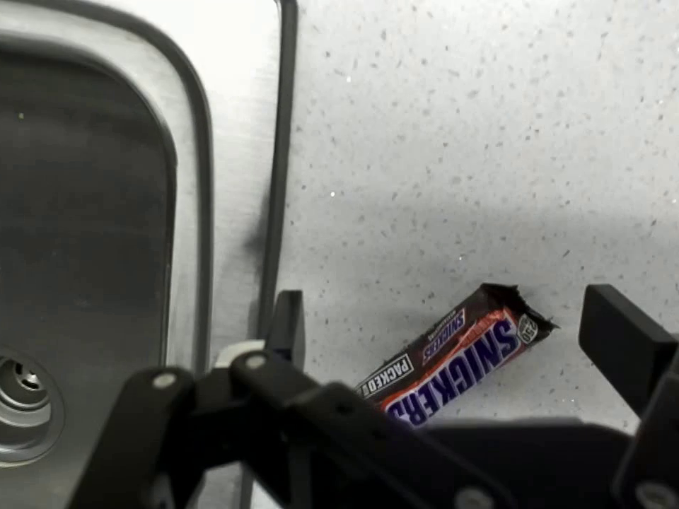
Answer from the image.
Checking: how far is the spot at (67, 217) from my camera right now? 370 millimetres
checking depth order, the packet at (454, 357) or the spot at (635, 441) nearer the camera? The spot at (635, 441)
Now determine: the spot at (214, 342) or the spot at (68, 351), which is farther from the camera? The spot at (68, 351)
